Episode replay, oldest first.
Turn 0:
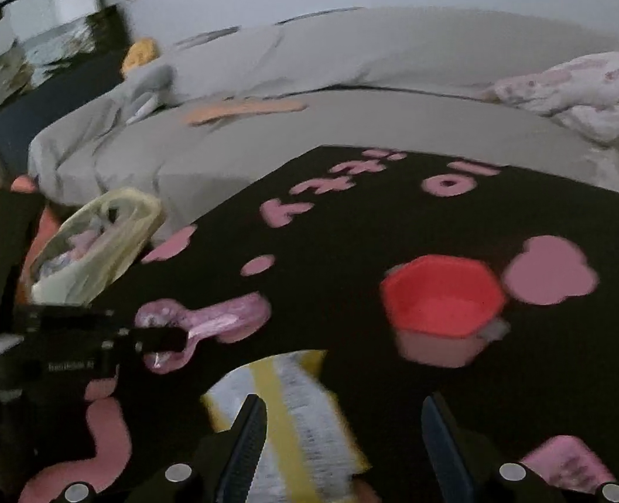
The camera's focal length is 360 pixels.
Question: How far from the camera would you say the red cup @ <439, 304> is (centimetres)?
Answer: 19 cm

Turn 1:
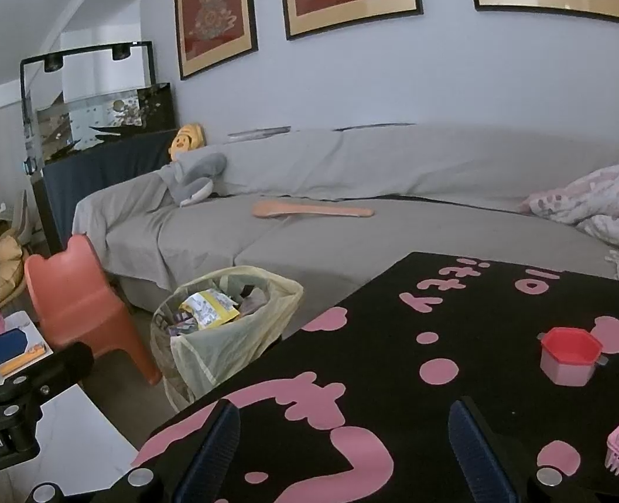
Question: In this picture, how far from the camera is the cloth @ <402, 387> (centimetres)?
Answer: 33 cm

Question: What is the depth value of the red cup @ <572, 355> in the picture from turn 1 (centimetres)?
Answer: 27 cm

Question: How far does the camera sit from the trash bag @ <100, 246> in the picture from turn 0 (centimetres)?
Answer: 41 cm

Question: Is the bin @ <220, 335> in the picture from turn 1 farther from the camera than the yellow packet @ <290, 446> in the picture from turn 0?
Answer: Yes

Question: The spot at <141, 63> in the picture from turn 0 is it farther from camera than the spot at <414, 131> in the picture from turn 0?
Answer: Yes

